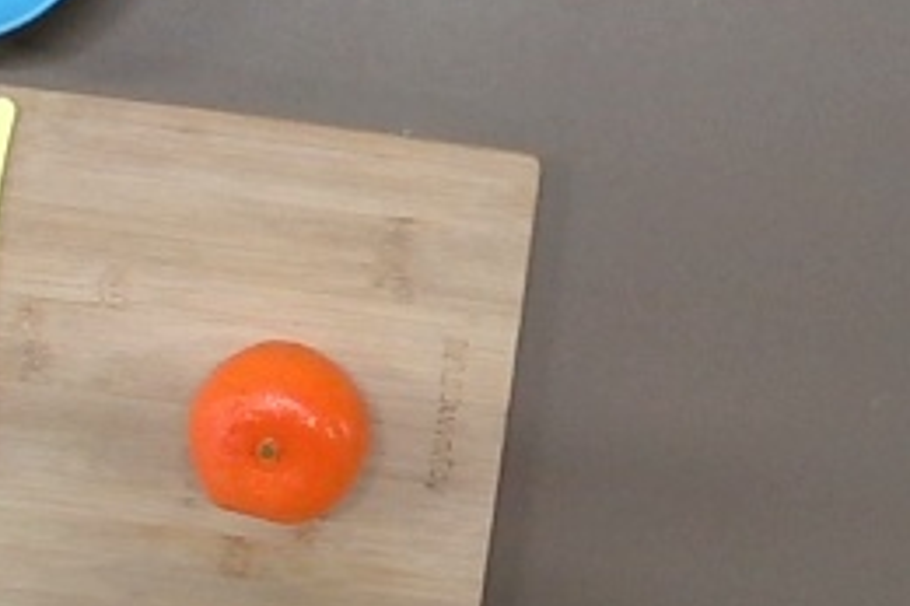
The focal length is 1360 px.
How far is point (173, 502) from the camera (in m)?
0.61
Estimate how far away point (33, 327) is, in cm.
60.2
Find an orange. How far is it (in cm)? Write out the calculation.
Position in the image: (274, 422)
Endpoints: (192, 402), (361, 459)
Span in pixels = sqrt((361 - 192)**2 + (459 - 402)**2) = 178 px
Actual span ~ 7.3 cm
Distance = focal length * actual span / span in pixels = 1360 * 7.3 / 178 = 55.8 cm
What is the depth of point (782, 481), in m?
0.61
